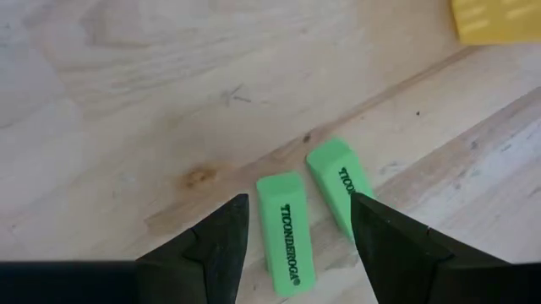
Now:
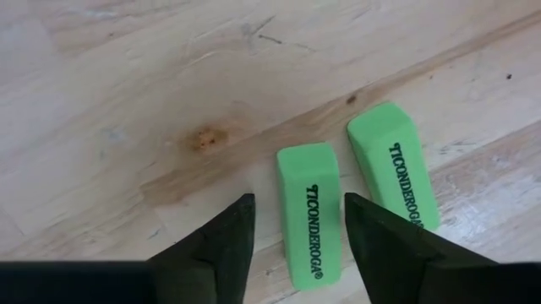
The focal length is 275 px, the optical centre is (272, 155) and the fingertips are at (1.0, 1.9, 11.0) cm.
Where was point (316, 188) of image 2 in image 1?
[288, 207]
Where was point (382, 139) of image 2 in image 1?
[332, 166]
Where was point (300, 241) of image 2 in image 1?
[279, 252]
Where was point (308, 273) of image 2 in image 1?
[288, 280]
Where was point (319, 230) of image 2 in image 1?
[294, 242]
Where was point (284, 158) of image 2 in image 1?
[262, 185]
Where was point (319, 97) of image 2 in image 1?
[282, 138]
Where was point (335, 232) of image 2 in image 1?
[307, 243]
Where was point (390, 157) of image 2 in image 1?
[340, 179]
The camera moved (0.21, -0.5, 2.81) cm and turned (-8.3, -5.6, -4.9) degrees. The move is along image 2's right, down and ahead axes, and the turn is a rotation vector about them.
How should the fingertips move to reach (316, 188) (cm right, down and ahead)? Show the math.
Match in image 1: (288, 207)
Lens distortion: small
Corrected for the turn = (288, 207) rotated by (8.3, 5.6, 4.9) degrees = (312, 169)
Shift in y = 169 - 188 = -19 px
Pixels from centre = 169 - 155 = 14 px
Depth = (focal length × move down - pixels from centre × move ahead) / shift = (275 × (-0.5) - 14 × 2.81) / (-19) = (-137.5 - 39.34) / (-19) = -176.84 / (-19) = 9.3 cm
Right of the camera = (x - centre x) × depth / focal length = (316 - 272) × 9.3 / 275 = 1.5 cm
Down from the camera = (y - centre y) × depth / focal length = (188 - 155) × 9.3 / 275 = 1.1 cm
Offset = (right, down, depth) - fingertips = (1.5, 1.1, 9.3) - (1.0, 1.9, 11.0) = (0.5, -0.8, -1.7) cm
Between the fingers? maybe
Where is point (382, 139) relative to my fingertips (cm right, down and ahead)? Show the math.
Match in image 1: (332, 166)
Lens distortion: small
Corrected for the turn = (332, 166) rotated by (8.3, 5.6, 4.9) degrees = (362, 132)
Shift in x = 362 - 382 = -20 px
Pixels from centre = 362 - 272 = 90 px
Depth = (focal length × move right - pixels from centre × move ahead) / shift = (275 × 0.21 - 90 × 2.81) / (-20) = (57.75 - 252.9) / (-20) = -195.15 / (-20) = 9.8 cm
Right of the camera = (x - centre x) × depth / focal length = (382 - 272) × 9.8 / 275 = 3.9 cm
Down from the camera = (y - centre y) × depth / focal length = (139 - 155) × 9.8 / 275 = -0.6 cm
Offset = (right, down, depth) - fingertips = (3.9, -0.6, 9.8) - (1.0, 1.9, 11.0) = (2.9, -2.5, -1.2) cm
Between the fingers? no
